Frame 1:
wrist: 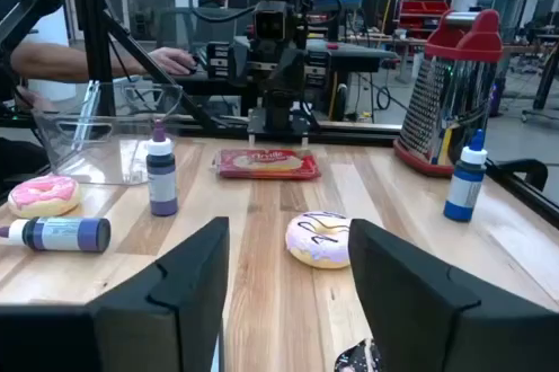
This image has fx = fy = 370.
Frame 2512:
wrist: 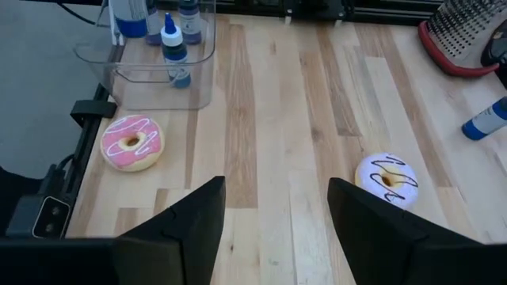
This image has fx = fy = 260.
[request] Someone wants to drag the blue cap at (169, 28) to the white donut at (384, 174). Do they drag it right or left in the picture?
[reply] Right
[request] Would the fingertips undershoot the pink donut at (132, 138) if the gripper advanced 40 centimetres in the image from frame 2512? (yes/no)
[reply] No
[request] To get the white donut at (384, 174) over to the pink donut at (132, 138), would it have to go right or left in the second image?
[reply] Left
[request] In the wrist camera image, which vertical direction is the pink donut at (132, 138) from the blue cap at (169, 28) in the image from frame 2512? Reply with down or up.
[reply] Down
